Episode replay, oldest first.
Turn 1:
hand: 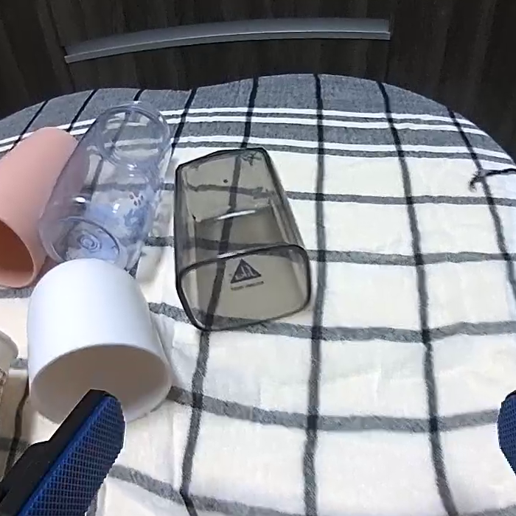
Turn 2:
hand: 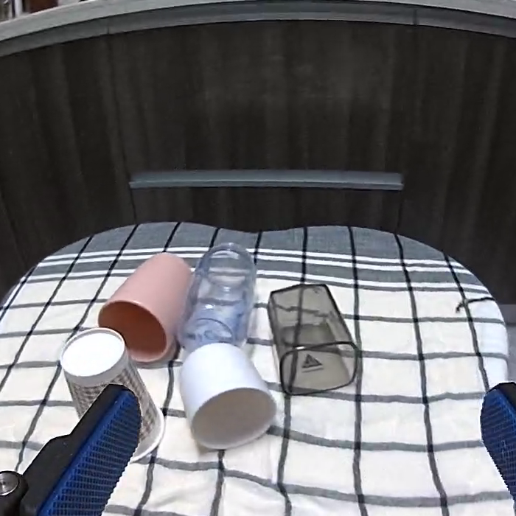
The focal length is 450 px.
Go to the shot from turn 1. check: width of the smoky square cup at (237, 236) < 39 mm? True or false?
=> False.
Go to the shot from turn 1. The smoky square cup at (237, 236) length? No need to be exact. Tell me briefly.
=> Looks like 105 mm.
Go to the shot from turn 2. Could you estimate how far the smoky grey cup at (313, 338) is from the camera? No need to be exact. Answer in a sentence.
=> The depth is 372 mm.
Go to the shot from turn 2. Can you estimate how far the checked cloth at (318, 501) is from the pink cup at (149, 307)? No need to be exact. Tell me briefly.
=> Just about 219 mm.
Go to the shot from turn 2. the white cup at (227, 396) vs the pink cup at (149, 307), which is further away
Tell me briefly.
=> Farther: the pink cup
